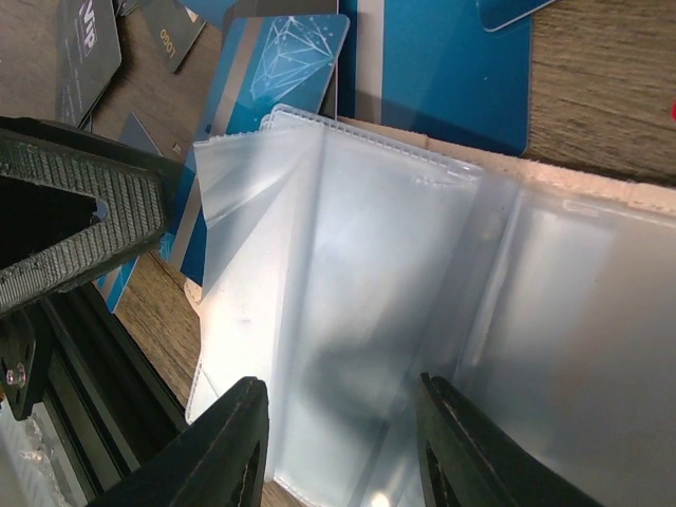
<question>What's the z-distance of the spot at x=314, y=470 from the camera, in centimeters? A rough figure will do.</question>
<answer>11 centimeters.</answer>
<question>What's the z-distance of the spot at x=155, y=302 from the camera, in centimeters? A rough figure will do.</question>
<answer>18 centimeters.</answer>
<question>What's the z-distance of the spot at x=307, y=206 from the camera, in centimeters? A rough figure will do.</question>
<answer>10 centimeters.</answer>
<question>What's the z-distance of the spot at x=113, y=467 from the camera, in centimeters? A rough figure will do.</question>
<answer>20 centimeters.</answer>
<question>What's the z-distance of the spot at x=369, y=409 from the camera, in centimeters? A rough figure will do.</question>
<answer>10 centimeters.</answer>
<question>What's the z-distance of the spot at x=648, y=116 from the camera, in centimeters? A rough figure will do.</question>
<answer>7 centimeters.</answer>
